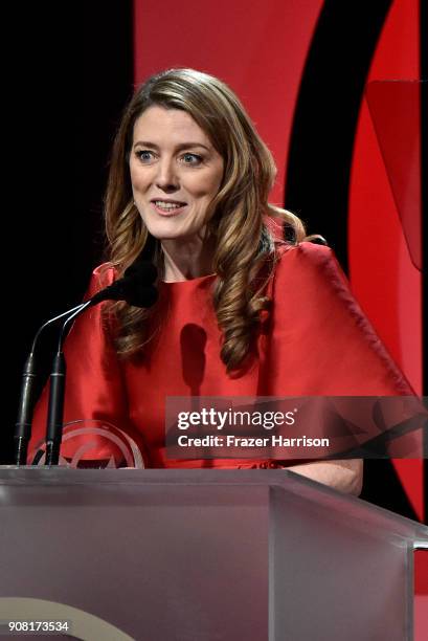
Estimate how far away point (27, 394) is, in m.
5.04
